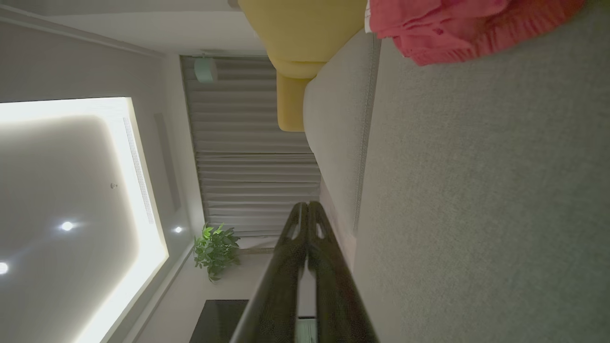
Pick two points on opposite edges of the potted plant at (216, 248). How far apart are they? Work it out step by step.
Actual size ~ 75.0 cm
Endpoints: (216, 227), (216, 280)
Apparent size = 280 - 227 = 53 px
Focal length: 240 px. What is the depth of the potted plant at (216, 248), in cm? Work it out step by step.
Distance = focal length * actual size / apparent size = 240 * 75.0 / 53 = 339.6 cm
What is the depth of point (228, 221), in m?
4.222
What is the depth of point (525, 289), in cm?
11.6
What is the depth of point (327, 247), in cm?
7.5
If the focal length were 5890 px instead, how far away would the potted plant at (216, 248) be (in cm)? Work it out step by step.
Distance = focal length * actual size / apparent size = 5890 * 75.0 / 53 = 8334.9 cm
